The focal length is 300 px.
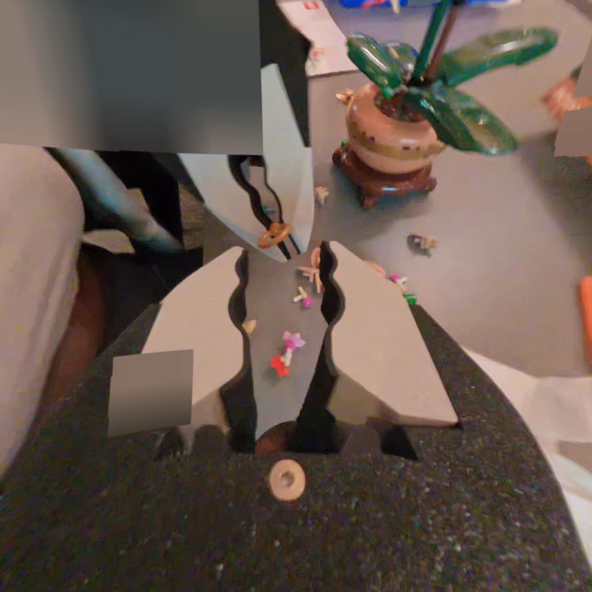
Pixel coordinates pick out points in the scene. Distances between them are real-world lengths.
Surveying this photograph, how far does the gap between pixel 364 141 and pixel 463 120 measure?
0.244ft

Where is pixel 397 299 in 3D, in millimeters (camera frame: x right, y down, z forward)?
(32, 0, 95)

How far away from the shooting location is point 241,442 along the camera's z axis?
0.598 ft

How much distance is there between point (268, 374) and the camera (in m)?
0.199

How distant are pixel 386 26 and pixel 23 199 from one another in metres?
0.493

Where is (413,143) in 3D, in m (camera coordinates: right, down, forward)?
(0.079, -0.104, 0.196)

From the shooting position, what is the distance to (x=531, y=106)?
0.329 m

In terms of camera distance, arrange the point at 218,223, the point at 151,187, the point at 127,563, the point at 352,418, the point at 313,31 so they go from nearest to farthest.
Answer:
the point at 127,563
the point at 352,418
the point at 218,223
the point at 151,187
the point at 313,31

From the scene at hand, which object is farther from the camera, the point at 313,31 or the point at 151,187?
the point at 313,31

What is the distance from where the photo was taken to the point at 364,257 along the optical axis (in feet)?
0.781

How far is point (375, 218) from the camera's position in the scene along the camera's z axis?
0.837 feet

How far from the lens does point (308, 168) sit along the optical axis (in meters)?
0.146

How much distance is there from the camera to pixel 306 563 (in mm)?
44

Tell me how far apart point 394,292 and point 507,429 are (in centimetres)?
4.5

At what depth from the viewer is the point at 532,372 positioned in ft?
0.666

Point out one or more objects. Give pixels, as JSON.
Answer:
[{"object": "ring", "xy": [263, 239]}]

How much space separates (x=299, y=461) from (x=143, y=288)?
1.066 feet

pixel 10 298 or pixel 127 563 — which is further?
pixel 10 298
